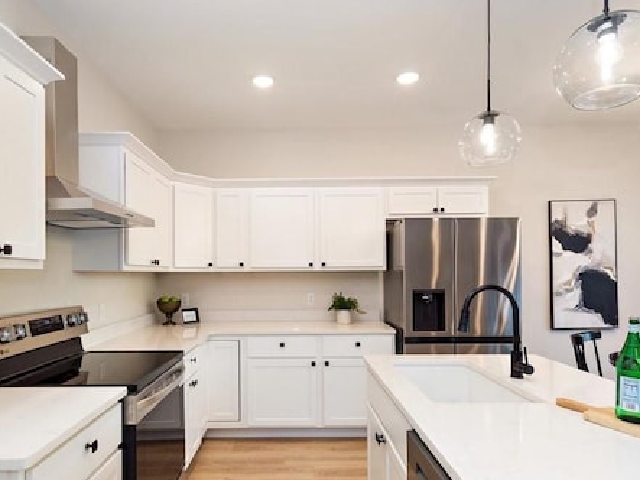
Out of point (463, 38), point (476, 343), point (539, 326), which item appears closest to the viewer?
point (463, 38)

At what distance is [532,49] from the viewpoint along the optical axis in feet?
9.82

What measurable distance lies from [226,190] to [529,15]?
255 centimetres

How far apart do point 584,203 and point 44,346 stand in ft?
15.4

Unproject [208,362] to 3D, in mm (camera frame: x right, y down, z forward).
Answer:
(-920, 1008, 3447)

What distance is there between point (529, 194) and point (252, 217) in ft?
8.96

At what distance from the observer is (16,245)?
1.52 m

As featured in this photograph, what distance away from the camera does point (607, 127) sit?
451cm

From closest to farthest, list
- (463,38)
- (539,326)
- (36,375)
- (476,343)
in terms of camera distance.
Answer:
1. (36,375)
2. (463,38)
3. (476,343)
4. (539,326)

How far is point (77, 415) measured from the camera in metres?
1.34

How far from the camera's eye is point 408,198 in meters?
3.96

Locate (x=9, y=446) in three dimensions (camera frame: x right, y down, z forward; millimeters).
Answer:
(-833, 552, 1073)

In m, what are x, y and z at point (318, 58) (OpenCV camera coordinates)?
(-0.02, -1.20, 2.96)

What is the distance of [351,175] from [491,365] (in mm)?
2607

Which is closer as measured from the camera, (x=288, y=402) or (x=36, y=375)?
(x=36, y=375)

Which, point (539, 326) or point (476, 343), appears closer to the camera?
point (476, 343)

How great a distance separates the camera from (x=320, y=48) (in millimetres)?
2829

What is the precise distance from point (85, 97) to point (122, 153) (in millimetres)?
527

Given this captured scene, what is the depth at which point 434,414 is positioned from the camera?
1.36m

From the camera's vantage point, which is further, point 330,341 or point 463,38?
point 330,341

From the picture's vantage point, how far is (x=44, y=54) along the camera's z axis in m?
2.10

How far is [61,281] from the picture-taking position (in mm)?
2390

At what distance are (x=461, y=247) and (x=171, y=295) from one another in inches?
106
